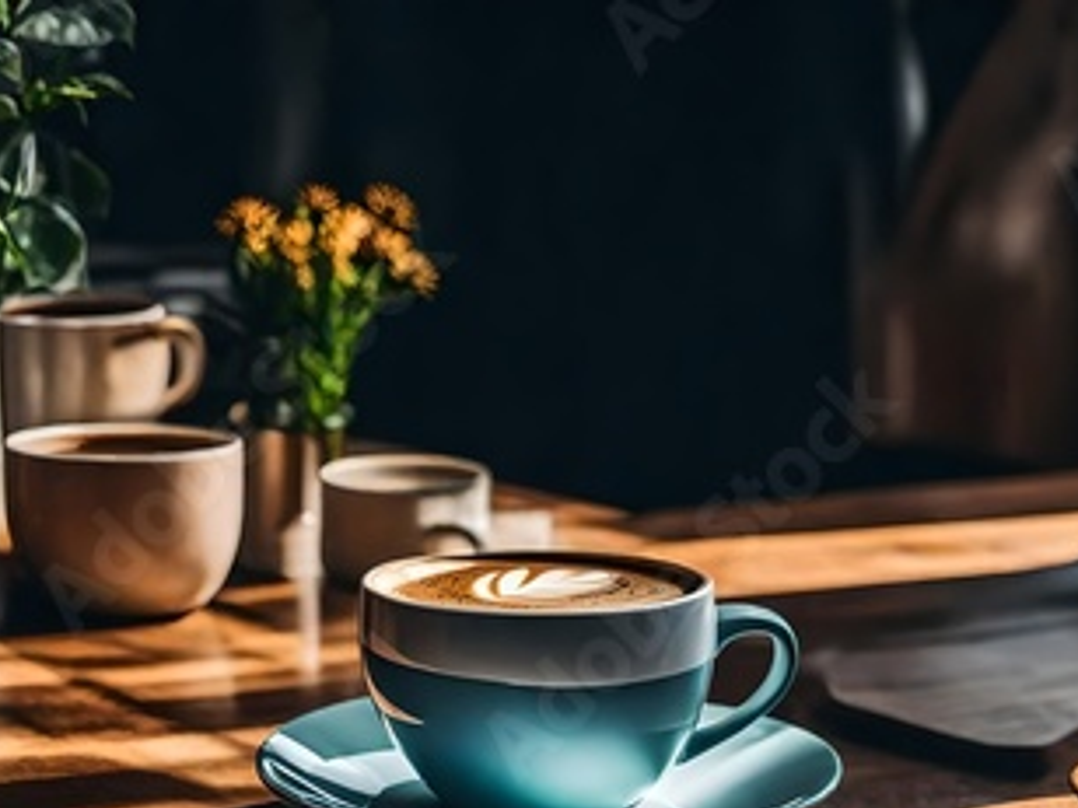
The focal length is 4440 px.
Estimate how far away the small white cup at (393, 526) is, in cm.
168.1
